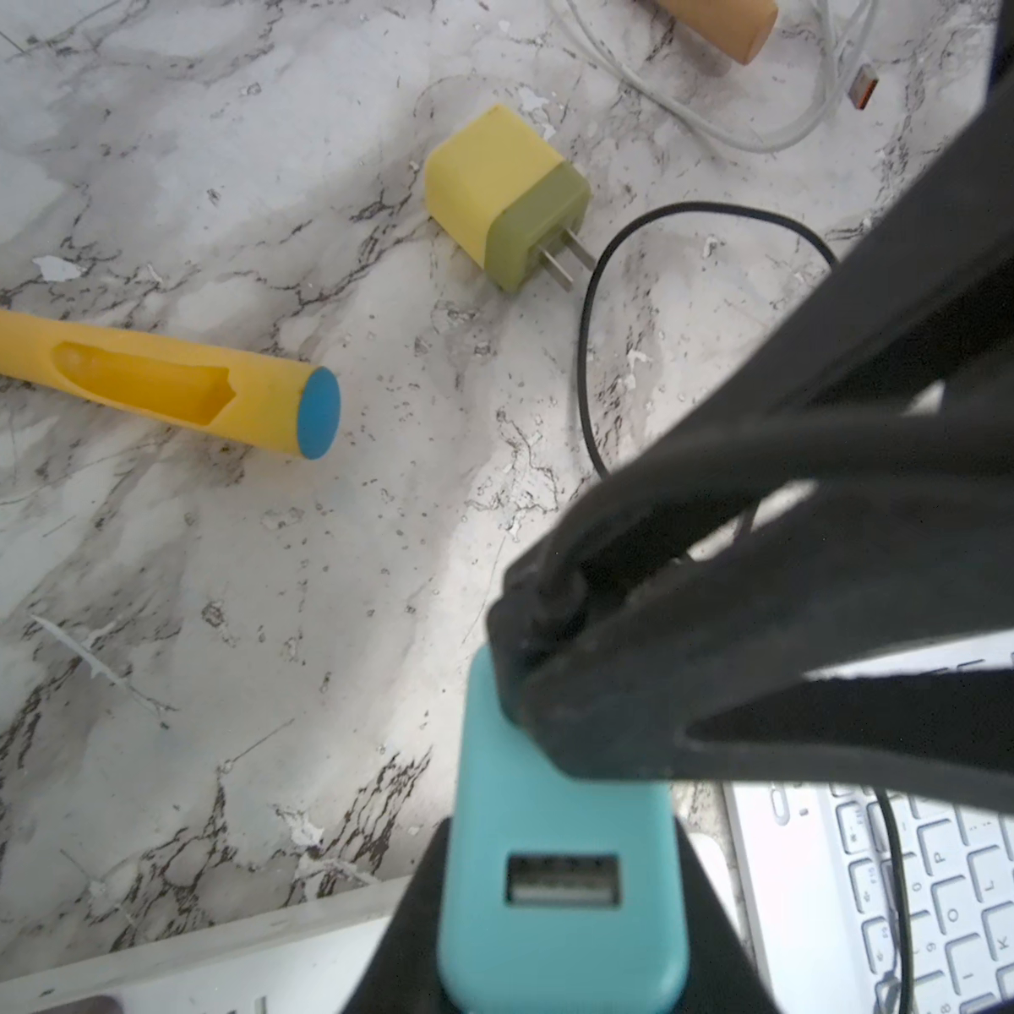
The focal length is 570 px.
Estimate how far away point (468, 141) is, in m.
0.20
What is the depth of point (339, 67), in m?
0.22
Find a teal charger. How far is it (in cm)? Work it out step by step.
Location: (530, 853)
Opposite edges: (449, 830), (675, 830)
Span in pixels = 675 - 449 = 226 px
True span: about 2.6 cm
Distance from the camera = focal length * true span / span in pixels = 570 * 2.6 / 226 = 6.6 cm
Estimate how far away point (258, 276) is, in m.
0.20
